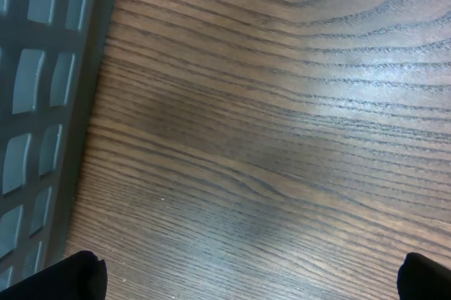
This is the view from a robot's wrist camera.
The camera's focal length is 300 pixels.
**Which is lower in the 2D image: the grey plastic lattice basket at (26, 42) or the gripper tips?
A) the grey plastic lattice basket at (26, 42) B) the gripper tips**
B

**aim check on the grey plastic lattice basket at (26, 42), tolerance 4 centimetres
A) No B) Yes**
A

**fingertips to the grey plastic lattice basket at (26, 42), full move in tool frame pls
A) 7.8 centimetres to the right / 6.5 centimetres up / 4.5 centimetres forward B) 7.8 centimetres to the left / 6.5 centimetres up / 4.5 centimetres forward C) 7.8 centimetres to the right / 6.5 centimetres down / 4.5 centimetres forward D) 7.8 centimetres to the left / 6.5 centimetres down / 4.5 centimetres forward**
B

